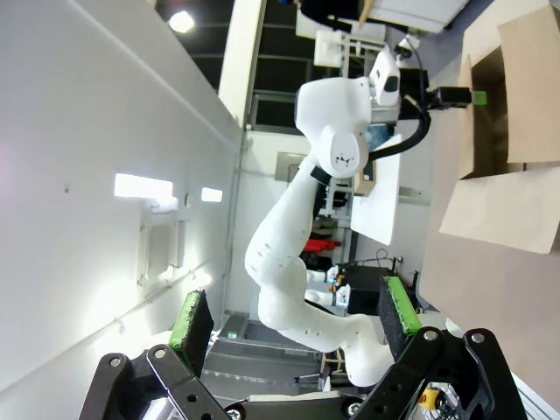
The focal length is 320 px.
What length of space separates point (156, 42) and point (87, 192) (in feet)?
4.817

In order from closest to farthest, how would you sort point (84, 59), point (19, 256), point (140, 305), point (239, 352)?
1. point (19, 256)
2. point (84, 59)
3. point (140, 305)
4. point (239, 352)

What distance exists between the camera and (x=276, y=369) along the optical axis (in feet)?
14.331

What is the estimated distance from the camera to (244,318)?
5.711 metres

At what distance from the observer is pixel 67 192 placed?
62.82 inches

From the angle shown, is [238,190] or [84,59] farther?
[238,190]

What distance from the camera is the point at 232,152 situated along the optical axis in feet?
16.484

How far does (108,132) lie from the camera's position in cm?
194.0

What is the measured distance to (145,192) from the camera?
2558 mm

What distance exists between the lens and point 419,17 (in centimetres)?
219.1

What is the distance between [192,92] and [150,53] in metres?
1.010

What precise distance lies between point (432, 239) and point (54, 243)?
1871mm

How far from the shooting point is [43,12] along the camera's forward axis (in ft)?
3.482

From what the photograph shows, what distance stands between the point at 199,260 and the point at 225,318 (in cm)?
208.8

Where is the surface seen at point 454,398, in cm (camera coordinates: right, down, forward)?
(53.7, 56.1, 76.3)

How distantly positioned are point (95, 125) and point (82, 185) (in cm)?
40.0

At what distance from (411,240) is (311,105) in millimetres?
2781

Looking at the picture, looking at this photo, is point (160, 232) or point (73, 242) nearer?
point (73, 242)

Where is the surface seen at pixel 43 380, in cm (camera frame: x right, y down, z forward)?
(-139.5, 96.4, 131.2)

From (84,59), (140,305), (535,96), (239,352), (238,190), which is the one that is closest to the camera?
(535,96)

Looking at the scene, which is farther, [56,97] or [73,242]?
[73,242]

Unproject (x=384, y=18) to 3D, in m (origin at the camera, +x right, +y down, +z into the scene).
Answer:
(0.921, -1.746, 2.332)

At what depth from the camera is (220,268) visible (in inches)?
194.60
